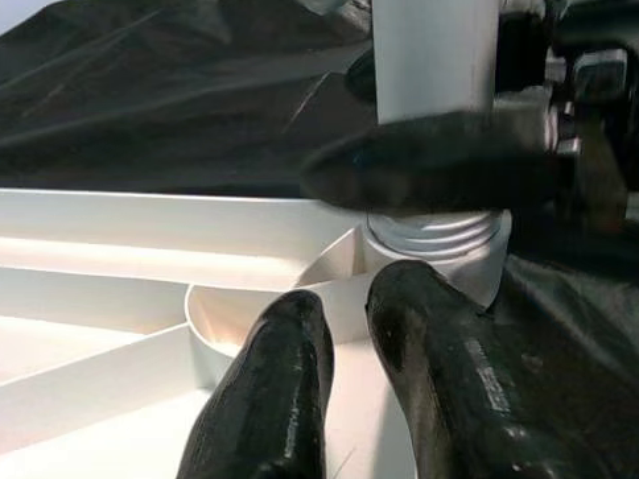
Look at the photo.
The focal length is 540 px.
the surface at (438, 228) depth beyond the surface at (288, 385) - 4.0 in.
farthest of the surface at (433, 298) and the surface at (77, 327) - The surface at (77, 327).
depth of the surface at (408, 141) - 5.8 in.
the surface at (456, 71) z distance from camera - 5.7 in.
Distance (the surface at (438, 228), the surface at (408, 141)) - 1.4 in.
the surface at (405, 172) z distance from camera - 5.8 in.
